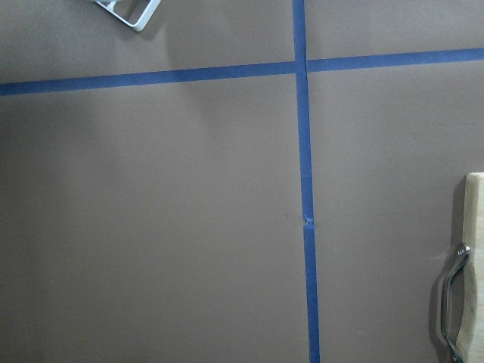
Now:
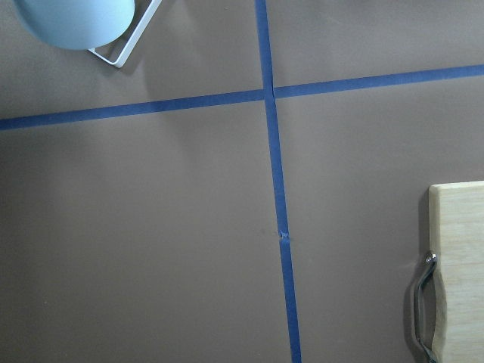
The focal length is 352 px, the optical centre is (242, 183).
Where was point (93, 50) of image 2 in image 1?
[111, 9]
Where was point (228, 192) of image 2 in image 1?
[251, 172]
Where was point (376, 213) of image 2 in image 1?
[408, 201]
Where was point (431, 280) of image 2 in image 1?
[461, 273]
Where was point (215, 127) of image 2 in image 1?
[240, 101]
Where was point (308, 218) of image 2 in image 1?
[335, 203]
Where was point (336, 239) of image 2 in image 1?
[364, 226]
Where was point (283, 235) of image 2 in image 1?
[308, 220]
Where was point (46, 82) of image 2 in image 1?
[58, 43]
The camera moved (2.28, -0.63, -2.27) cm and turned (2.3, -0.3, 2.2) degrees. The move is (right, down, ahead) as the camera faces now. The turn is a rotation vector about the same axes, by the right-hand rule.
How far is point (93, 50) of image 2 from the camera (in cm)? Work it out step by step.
Match in image 1: (111, 9)
Lens distortion: small
With the camera's turn undone = (111, 9) rotated by (-2.3, 0.3, -2.2) degrees = (109, 32)
Disparity in y = 32 - 50 = -18 px
Pixels from centre = 32 - 183 = -151 px
Depth = (focal length × move down - pixels from centre × move ahead) / disparity = (352 × (-0.63) - (-151) × (-2.27)) / (-18) = (-221.76 - 342.77) / (-18) = -564.53 / (-18) = 31.4 cm
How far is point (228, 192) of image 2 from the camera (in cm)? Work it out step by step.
Match in image 1: (251, 172)
Lens distortion: small
With the camera's turn undone = (251, 172) rotated by (-2.3, 0.3, -2.2) degrees = (253, 186)
Disparity in x = 253 - 228 = 25 px
Pixels from centre = 253 - 242 = 11 px
Depth = (focal length × move right - pixels from centre × move ahead) / disparity = (352 × 2.28 - 11 × (-2.27)) / 25 = (802.56 - (-24.97)) / 25 = 827.53 / 25 = 33.1 cm
